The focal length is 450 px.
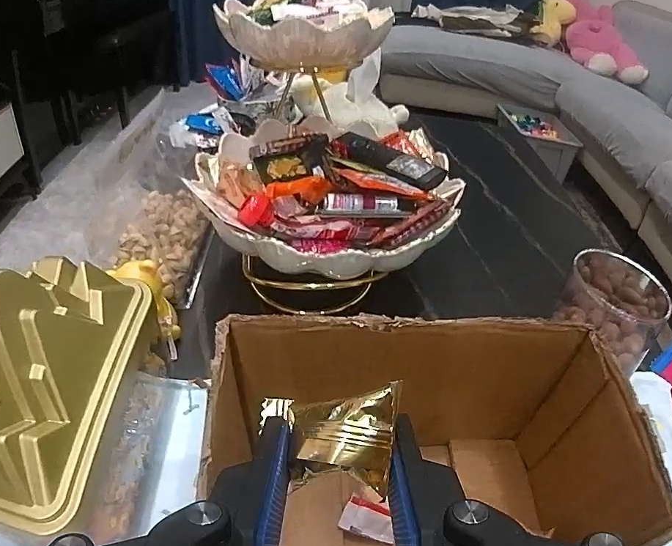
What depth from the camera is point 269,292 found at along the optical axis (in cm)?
48.3

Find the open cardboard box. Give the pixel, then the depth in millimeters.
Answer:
(488, 394), 295 millimeters

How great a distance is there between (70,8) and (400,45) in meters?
1.260

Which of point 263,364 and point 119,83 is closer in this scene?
point 263,364

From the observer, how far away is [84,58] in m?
1.493

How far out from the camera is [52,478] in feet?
0.644

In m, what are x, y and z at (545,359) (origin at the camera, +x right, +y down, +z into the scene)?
(0.139, 0.055, 0.271)

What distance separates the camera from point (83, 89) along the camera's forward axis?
1593mm

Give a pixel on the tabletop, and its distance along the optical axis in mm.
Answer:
[503, 227], 618 mm

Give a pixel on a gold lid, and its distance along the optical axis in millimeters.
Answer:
(37, 380), 213 millimeters

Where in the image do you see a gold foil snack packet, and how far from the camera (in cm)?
(344,426), 11.0 cm

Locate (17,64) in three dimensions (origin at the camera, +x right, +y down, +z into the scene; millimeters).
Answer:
(-1077, -744, 1140)

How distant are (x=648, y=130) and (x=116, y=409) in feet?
5.109

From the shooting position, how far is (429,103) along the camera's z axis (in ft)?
5.642

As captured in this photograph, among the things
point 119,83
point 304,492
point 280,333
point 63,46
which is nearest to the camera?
point 280,333

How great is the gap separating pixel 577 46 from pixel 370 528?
236.4cm

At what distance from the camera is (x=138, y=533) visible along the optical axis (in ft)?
0.885

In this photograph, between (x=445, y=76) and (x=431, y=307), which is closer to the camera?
(x=431, y=307)

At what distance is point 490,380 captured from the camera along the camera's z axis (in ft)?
0.931

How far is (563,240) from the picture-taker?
24.12 inches

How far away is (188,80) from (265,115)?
1.906 meters
